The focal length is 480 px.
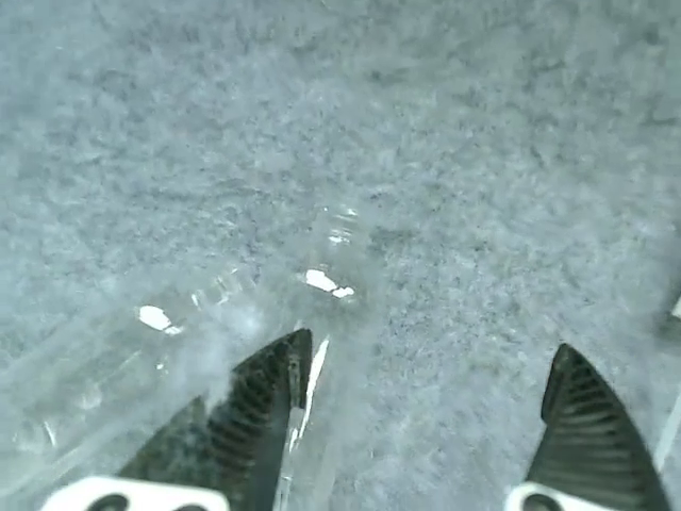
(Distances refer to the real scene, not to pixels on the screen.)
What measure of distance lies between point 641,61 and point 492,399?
0.127 m

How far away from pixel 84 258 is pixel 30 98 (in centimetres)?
6.6

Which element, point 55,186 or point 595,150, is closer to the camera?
point 595,150

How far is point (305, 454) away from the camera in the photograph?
18.2 centimetres

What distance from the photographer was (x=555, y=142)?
0.544 feet

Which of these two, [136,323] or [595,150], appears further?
[136,323]

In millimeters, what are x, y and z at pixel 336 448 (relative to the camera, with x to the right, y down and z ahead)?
(-6, 72, 181)

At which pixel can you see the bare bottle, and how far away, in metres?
[222,297], 0.182 metres

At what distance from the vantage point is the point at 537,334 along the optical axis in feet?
0.557

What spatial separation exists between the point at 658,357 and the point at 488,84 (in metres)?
0.111

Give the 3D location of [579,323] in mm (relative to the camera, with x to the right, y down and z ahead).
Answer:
(79, 23, 168)

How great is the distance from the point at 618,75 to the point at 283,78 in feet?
0.380

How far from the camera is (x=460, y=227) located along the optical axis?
17.1cm

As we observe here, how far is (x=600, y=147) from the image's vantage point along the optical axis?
16.4cm

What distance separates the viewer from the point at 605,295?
0.546ft

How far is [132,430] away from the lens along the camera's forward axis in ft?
0.623

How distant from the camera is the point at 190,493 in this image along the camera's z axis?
2.89 inches
